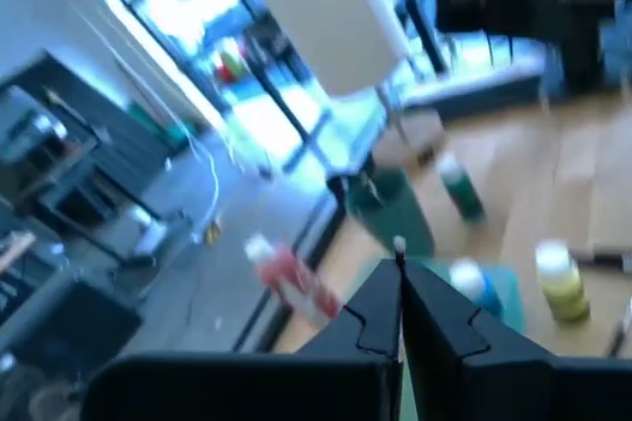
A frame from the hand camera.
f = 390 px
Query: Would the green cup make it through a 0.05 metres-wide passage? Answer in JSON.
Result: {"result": false}
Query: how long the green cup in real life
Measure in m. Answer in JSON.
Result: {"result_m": 0.126}
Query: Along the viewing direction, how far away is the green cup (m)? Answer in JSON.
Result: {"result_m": 0.508}
